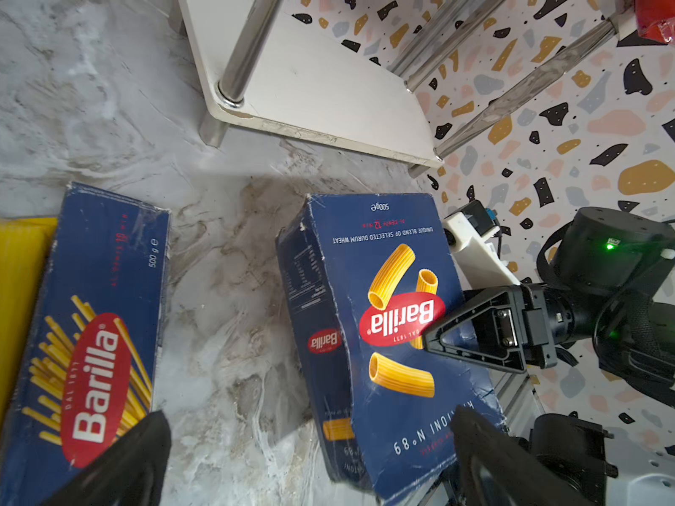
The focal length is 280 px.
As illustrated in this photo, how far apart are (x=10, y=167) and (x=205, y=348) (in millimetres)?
197

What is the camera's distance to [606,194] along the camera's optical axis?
0.56 m

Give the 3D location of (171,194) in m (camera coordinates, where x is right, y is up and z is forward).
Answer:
(-0.167, 0.055, 0.272)

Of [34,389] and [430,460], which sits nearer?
[34,389]

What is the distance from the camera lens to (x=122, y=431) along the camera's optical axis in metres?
0.16

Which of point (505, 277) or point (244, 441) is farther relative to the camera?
point (505, 277)

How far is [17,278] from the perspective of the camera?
161 mm

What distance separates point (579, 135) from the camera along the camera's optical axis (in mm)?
579

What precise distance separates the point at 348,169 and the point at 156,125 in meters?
0.29

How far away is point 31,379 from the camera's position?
0.475 ft

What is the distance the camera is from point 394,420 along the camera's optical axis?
0.650 feet

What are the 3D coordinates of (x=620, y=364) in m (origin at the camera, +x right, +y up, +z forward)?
(0.245, -0.091, 0.267)

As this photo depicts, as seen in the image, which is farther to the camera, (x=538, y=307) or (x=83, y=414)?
(x=538, y=307)

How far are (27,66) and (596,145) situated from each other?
80.9 cm

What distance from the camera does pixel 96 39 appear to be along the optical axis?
27.9cm

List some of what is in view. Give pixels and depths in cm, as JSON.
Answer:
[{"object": "slim spaghetti box", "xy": [97, 281], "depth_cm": 18.0}, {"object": "wide rigatoni box", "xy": [378, 323], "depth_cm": 21.8}]

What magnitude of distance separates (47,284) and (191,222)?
0.13 meters

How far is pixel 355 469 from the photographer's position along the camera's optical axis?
18.9 centimetres
